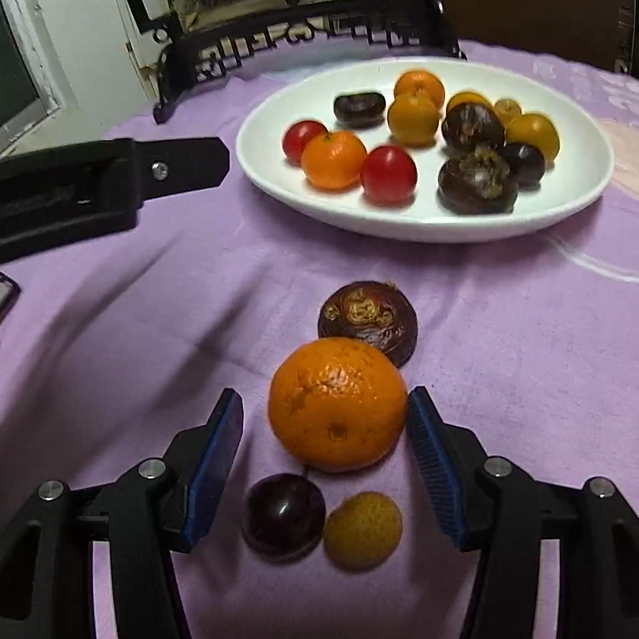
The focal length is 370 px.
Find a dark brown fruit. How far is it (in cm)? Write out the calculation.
Position in the image: (369, 319)
Opposite edges: (327, 299), (417, 334)
Apparent span = √((417 − 327)² + (334 − 299)²) = 97 px
Actual span ≈ 3.8 cm
Depth = focal length × actual span ÷ apparent span = 370 × 3.8 ÷ 97 = 14.5 cm
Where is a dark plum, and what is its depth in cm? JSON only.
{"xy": [282, 517], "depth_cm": 9.5}
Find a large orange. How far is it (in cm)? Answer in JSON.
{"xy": [337, 402], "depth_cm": 10.4}
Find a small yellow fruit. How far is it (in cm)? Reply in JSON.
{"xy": [362, 529], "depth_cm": 9.3}
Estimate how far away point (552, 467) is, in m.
0.108
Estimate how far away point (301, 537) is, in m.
0.096
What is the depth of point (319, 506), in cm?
10.2
